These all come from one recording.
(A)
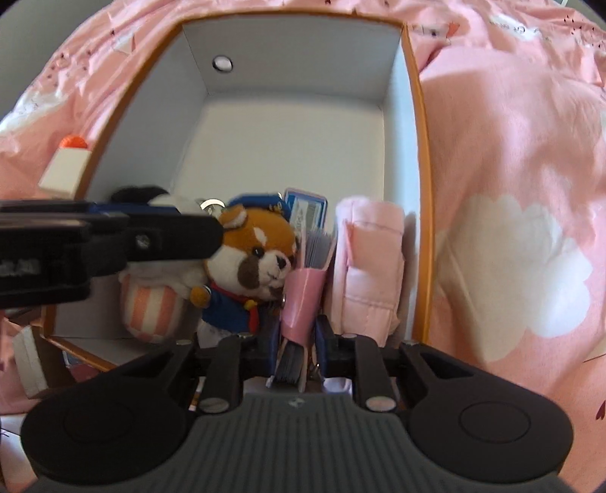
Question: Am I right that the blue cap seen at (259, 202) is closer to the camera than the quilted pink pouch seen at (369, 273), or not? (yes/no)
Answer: No.

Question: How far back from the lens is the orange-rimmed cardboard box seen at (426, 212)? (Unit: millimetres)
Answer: That's 131 millimetres.

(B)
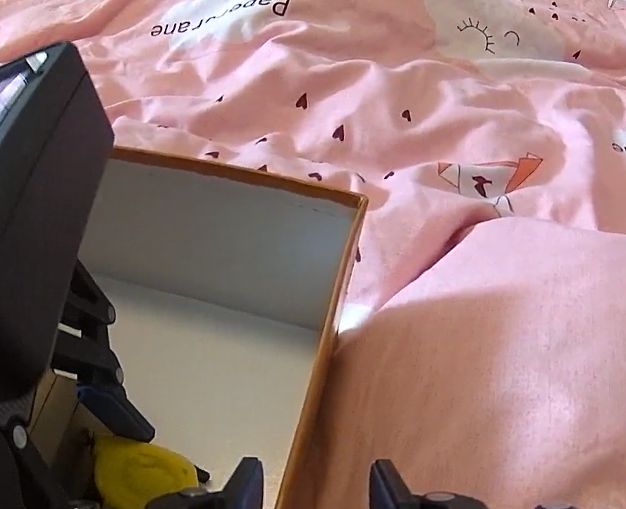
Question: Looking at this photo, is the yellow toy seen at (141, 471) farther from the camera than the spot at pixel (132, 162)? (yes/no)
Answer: No.

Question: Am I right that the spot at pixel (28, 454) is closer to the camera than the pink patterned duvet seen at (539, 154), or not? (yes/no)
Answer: Yes.

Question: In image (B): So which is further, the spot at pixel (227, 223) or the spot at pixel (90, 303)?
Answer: The spot at pixel (227, 223) is more distant.

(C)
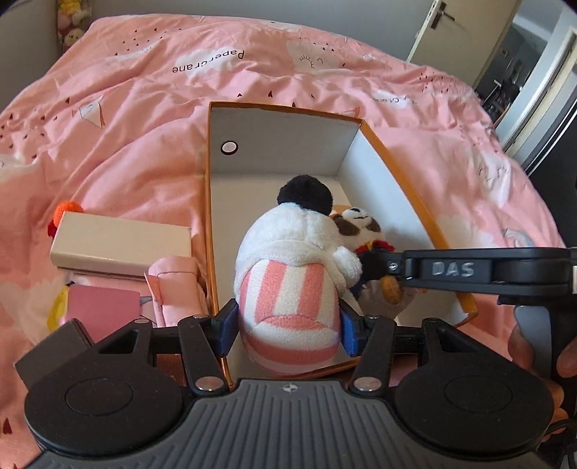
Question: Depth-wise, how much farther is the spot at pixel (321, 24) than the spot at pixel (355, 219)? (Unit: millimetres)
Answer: The spot at pixel (321, 24) is 1161 millimetres farther back.

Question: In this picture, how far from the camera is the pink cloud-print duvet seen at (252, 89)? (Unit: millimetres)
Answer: The depth is 461 millimetres.

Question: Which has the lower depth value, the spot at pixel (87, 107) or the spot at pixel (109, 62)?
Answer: Closer: the spot at pixel (87, 107)

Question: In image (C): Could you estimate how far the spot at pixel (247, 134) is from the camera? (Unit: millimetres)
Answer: Its depth is about 325 millimetres.

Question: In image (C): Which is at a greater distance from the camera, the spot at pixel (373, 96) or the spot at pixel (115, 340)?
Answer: The spot at pixel (373, 96) is further away.

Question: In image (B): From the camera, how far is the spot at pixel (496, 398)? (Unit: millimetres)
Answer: I'd estimate 204 millimetres.

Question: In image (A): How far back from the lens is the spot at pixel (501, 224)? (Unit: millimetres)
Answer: It's 150 millimetres away.

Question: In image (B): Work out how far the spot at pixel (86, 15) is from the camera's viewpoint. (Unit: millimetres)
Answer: 567 millimetres or so.

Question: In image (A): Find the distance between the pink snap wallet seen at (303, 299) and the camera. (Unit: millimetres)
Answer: The depth is 142 millimetres.

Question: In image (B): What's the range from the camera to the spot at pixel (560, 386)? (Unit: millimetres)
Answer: Looks like 198 millimetres.

